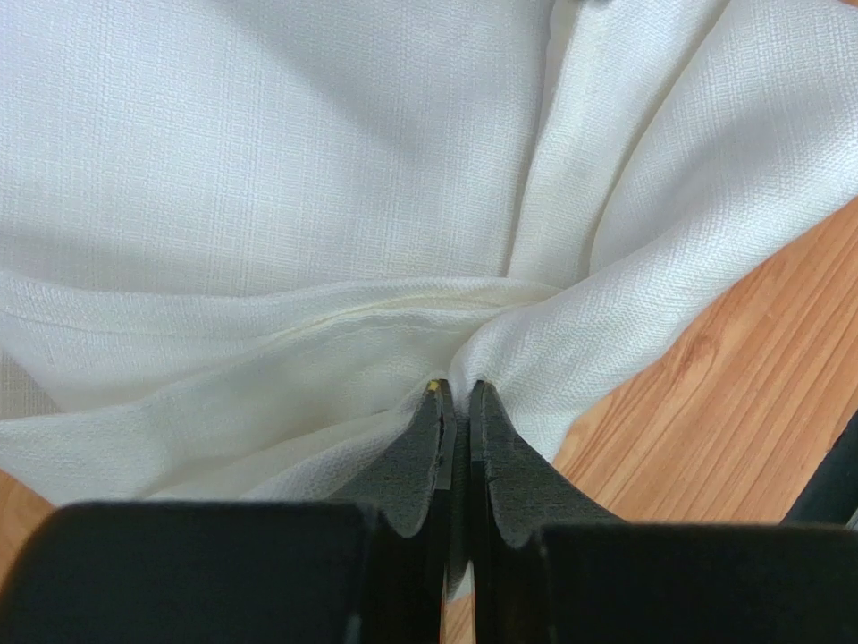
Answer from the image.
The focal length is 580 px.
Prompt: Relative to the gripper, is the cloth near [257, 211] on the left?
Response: yes

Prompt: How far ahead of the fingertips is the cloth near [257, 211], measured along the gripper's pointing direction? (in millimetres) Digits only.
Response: 40

